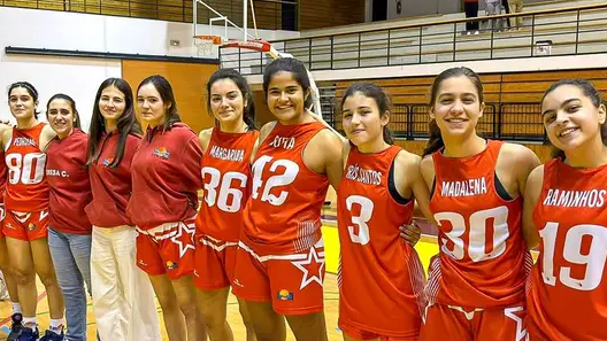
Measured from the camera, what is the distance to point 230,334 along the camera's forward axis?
365 cm

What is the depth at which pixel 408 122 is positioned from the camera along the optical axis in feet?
56.6

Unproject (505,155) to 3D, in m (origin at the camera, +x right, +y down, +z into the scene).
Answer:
(0.69, -0.05, 2.39)

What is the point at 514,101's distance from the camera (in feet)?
52.7

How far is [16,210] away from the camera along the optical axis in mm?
4326

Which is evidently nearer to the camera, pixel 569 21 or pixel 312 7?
pixel 569 21

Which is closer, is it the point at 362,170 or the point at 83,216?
the point at 362,170

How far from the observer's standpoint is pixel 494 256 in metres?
2.33

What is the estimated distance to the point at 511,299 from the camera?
2.30 meters

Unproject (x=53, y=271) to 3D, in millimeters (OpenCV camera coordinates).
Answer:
(-1711, 691, 4489)

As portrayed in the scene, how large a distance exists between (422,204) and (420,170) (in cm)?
13

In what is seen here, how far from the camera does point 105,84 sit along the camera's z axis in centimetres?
398

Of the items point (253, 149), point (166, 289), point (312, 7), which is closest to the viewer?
point (253, 149)

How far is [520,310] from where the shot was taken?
7.55ft

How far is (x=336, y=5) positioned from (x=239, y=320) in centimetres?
2176

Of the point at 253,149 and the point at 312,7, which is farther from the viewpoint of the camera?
the point at 312,7

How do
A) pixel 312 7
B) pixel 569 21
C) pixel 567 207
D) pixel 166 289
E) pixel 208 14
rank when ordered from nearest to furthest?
pixel 567 207 < pixel 166 289 < pixel 569 21 < pixel 208 14 < pixel 312 7

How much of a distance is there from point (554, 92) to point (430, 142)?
0.54m

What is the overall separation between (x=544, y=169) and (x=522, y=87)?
14.4m

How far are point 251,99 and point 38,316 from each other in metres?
3.38

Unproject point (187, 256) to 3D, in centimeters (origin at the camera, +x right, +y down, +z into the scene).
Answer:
(-64, 48, 370)

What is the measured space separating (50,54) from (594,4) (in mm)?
13704

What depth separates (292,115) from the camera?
3.02 m
